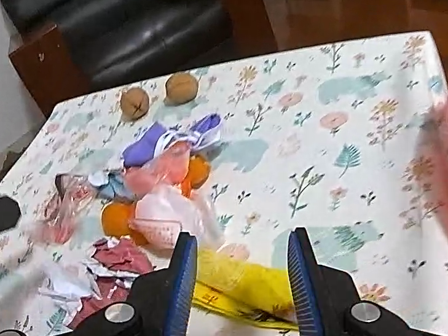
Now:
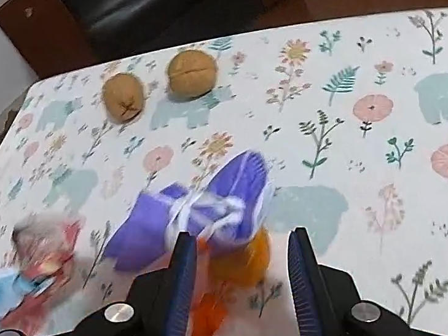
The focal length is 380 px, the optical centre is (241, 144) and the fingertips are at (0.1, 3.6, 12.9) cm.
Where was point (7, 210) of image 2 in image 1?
[38, 181]
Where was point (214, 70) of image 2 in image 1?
[196, 85]
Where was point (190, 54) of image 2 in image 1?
[180, 75]
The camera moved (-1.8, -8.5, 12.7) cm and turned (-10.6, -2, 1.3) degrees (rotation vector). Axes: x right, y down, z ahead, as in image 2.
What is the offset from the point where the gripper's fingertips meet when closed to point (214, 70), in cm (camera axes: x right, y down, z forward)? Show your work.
In image 1: (196, 85)
Lens distortion: small
Without the rotation = (196, 85) rotated by (10.6, 2, -1.3) degrees = (205, 11)
Shift in y = 11 - 70 = -59 px
Pixels from centre = 11 - 144 = -133 px
Depth = (focal length · move down - pixels from centre · move ahead) / shift = (380 · (-8.5) - (-133) · 12.7) / (-59) = (-3230 - (-1689.1)) / (-59) = -1540.9 / (-59) = 26.1 cm
Right of the camera = (x - centre x) · depth / focal length = (214 - 241) · 26.1 / 380 = -1.9 cm
Down from the camera = (y - centre y) · depth / focal length = (70 - 144) · 26.1 / 380 = -5.1 cm
Offset = (right, down, depth) - fingertips = (-1.9, -5.1, 26.1) - (0.1, 3.6, 12.9) = (-2.0, -8.7, 13.2) cm
Would closing now pinch that exact spot? no
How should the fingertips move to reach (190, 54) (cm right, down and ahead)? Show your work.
In image 1: (180, 75)
Lens distortion: small
Without the rotation = (180, 75) rotated by (10.6, 2, -1.3) degrees = (188, 1)
Shift in y = 1 - 54 = -53 px
Pixels from centre = 1 - 144 = -143 px
Depth = (focal length · move down - pixels from centre · move ahead) / shift = (380 · (-8.5) - (-143) · 12.7) / (-53) = (-3230 - (-1816.1)) / (-53) = -1413.9 / (-53) = 26.7 cm
Right of the camera ≈ -3.7 cm
Down from the camera ≈ -6.5 cm
Offset = (right, down, depth) - fingertips = (-3.7, -6.5, 26.7) - (0.1, 3.6, 12.9) = (-3.8, -10.1, 13.8) cm
Would closing now pinch that exact spot? no
